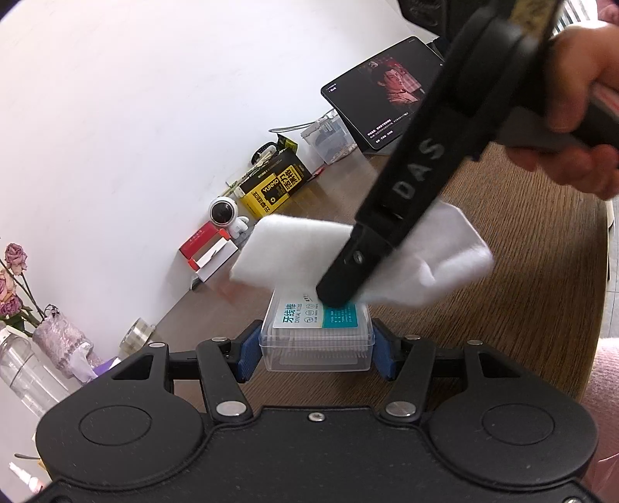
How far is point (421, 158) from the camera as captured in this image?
0.268 feet

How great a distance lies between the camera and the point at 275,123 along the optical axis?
799 millimetres

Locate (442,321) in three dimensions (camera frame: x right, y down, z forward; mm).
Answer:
(63, 35, 135)

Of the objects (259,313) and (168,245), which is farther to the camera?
(168,245)

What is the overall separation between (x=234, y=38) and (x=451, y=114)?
0.949 meters

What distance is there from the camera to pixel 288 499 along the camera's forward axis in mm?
35

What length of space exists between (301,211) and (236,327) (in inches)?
11.45

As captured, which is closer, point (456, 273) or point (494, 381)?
point (494, 381)

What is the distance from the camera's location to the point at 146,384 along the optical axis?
0.209 feet

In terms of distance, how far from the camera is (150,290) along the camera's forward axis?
65.5 cm

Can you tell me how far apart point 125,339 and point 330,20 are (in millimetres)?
1279

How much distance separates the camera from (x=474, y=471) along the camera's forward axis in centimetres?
3.7

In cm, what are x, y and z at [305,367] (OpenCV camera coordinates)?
(-0.6, 5.0, 11.8)

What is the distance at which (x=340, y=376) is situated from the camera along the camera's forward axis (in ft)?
0.495

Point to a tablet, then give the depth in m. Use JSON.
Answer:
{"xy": [387, 93], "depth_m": 0.510}

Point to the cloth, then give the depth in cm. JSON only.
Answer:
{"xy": [437, 271], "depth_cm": 11.8}

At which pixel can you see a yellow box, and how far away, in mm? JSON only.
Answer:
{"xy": [277, 188], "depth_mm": 744}

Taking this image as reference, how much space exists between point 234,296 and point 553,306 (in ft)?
1.215

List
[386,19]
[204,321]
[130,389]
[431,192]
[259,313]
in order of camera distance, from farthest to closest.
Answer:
[386,19] > [204,321] > [259,313] > [431,192] > [130,389]

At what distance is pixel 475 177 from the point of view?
21.8 cm

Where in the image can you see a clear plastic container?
(316, 341)

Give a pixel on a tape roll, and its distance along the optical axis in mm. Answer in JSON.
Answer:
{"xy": [135, 333], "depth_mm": 567}
